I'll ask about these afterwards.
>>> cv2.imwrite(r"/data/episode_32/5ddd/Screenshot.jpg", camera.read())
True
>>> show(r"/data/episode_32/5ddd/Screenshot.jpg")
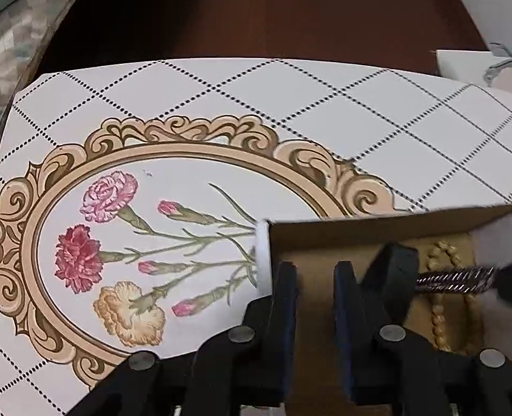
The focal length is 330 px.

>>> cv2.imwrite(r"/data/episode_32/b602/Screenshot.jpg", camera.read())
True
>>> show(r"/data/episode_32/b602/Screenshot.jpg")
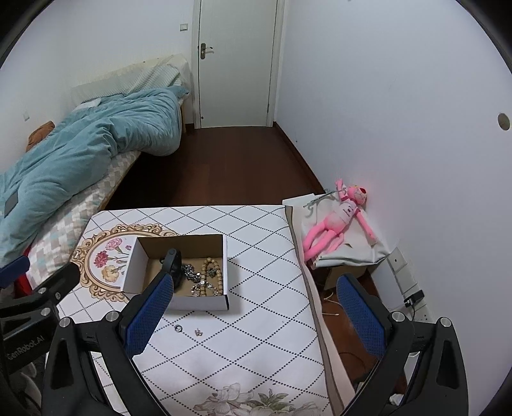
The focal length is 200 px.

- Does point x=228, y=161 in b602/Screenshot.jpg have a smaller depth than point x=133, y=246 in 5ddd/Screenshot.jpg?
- nope
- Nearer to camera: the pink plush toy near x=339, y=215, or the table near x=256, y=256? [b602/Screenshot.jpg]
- the table
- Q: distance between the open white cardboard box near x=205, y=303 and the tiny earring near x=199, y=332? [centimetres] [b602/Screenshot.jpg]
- 6.0 centimetres
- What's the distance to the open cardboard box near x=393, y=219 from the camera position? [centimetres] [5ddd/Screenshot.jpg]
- 16.3 centimetres
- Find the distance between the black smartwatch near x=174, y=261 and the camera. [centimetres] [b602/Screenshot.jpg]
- 32.6 centimetres
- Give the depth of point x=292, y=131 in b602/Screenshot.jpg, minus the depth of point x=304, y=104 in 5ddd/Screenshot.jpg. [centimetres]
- 140.3 centimetres
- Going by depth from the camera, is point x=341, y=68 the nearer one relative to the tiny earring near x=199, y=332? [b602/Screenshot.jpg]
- nope
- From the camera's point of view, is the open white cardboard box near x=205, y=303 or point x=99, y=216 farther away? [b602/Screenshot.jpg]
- point x=99, y=216
